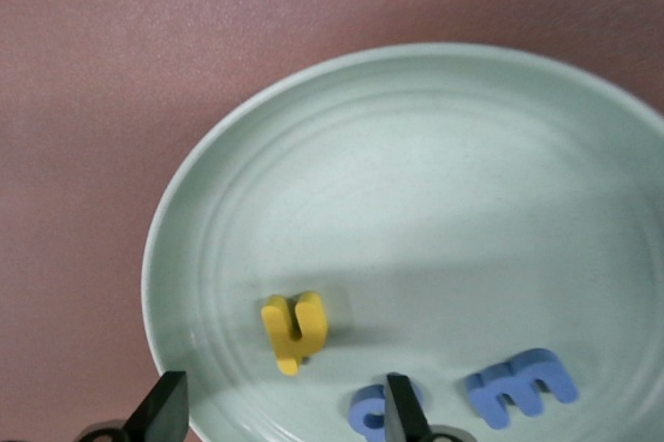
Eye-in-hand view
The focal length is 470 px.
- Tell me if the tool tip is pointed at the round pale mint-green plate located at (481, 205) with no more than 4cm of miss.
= nope
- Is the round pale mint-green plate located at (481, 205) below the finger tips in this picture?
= nope
